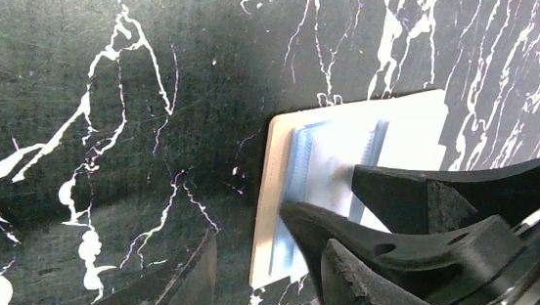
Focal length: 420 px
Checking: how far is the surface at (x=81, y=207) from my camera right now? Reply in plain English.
Close to 15.4cm.
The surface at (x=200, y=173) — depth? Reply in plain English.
I'd estimate 18.5cm.
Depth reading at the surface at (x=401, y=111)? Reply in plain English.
That's 26.6cm.
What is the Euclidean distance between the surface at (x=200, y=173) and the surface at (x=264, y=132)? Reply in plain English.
They're about 3.8cm apart.
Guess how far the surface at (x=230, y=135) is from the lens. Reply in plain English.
Somewhere near 18.9cm.
